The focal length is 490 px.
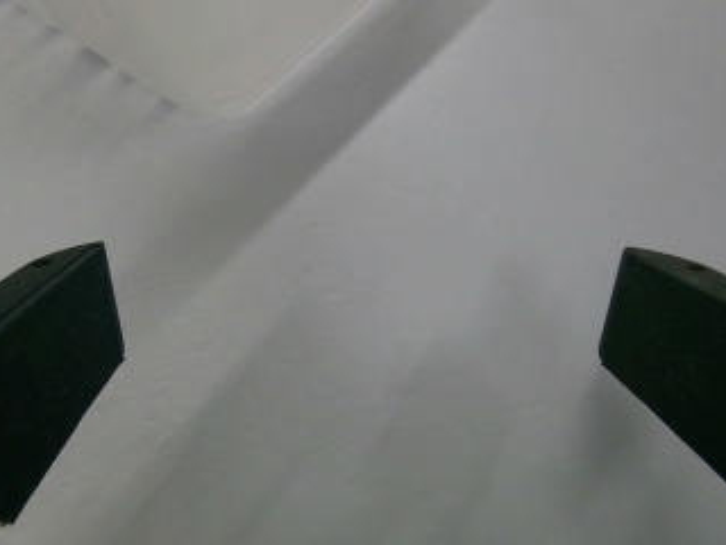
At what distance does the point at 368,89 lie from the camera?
0.556 ft

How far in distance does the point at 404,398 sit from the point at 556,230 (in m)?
0.064

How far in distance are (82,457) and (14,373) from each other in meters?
0.070

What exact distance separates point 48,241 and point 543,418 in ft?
0.494

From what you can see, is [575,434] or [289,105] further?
[289,105]

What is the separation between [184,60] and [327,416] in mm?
114

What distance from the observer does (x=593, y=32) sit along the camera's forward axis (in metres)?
0.177

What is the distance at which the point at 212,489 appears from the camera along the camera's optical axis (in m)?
0.114

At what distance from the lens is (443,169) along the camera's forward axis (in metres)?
0.153

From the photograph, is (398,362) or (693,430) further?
(398,362)

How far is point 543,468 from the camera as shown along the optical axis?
114mm

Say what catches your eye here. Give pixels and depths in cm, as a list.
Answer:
- tub (198, 53): 14.5 cm

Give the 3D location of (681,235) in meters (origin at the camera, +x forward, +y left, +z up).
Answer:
(0.140, -0.086, 0.010)

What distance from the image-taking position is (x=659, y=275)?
0.261 feet

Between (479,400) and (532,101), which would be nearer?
(479,400)

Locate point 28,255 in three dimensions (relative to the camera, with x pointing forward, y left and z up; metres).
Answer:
(0.145, 0.104, 0.005)

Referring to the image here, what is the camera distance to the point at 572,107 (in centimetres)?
16.2

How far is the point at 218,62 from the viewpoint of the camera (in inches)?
5.96
